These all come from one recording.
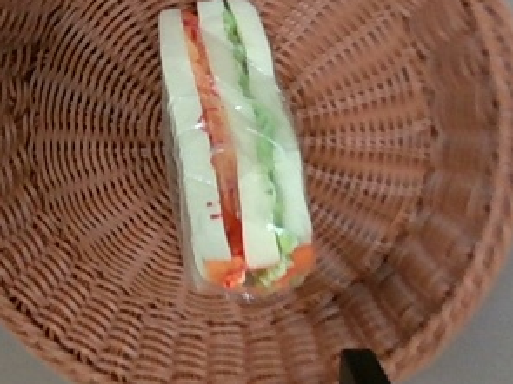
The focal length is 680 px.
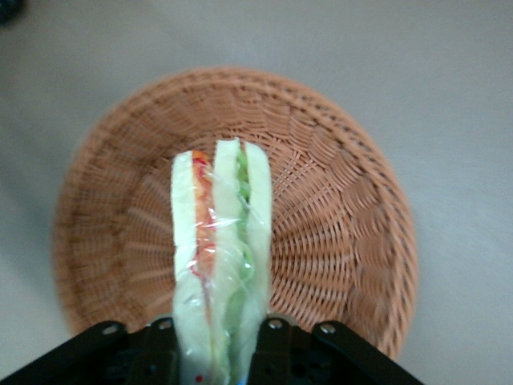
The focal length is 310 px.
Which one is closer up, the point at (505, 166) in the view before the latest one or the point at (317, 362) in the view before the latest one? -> the point at (505, 166) in the view before the latest one
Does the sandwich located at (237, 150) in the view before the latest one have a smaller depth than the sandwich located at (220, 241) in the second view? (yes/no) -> no
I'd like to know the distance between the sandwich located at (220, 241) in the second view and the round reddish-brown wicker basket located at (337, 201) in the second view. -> approx. 15.0 centimeters
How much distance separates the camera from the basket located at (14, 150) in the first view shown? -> approx. 36.6 centimeters
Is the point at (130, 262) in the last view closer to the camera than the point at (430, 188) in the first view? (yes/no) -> yes
